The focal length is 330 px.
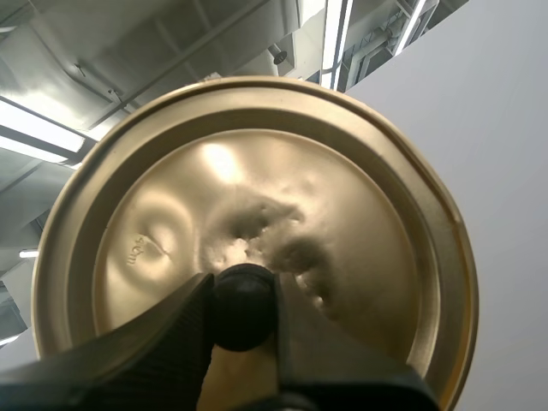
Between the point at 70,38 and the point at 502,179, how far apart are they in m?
1.70

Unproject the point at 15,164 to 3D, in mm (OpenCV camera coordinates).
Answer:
(-1629, -238, 2030)

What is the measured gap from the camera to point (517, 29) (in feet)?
1.23

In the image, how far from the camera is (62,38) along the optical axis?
55.40 inches

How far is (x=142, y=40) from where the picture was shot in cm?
157.5

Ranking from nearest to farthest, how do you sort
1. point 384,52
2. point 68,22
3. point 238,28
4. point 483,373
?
point 483,373
point 68,22
point 238,28
point 384,52

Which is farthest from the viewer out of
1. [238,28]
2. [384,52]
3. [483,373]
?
[384,52]

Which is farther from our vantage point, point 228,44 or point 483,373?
point 228,44

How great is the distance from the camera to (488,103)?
0.37 m

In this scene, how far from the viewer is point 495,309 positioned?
0.34 m

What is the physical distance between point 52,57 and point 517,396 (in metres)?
1.87

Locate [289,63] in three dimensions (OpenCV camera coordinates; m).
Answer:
(0.074, -1.061, 2.515)

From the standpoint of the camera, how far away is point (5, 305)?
2.81 metres

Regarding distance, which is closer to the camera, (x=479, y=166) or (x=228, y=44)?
(x=479, y=166)

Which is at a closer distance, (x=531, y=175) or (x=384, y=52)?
(x=531, y=175)

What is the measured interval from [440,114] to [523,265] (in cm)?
18.3

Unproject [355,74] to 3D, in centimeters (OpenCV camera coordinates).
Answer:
(73.9, -126.3, 323.1)

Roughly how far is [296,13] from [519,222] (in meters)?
1.86

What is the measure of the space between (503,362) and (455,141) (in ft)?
0.77

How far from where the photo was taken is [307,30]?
7.752 feet

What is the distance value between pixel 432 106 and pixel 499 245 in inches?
6.60

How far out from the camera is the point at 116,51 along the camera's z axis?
1.56m

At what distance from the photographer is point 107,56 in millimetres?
1560
